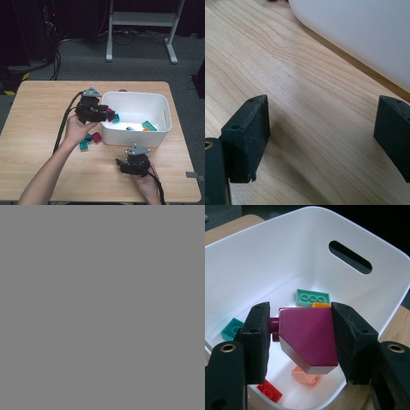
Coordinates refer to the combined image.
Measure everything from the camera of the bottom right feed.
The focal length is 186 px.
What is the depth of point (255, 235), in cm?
23.4
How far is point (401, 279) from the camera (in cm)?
24.9
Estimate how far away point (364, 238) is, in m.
0.270
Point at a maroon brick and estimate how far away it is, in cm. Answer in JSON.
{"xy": [307, 335], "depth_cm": 9.4}
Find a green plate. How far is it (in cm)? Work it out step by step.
Location: (313, 297)
Edge pixels: (295, 297), (329, 297)
Span in the image = 329 - 295 = 34 px
Physical span ≈ 6.6 cm
Depth = focal length * physical span / span in the image = 186 * 6.6 / 34 = 36.1 cm
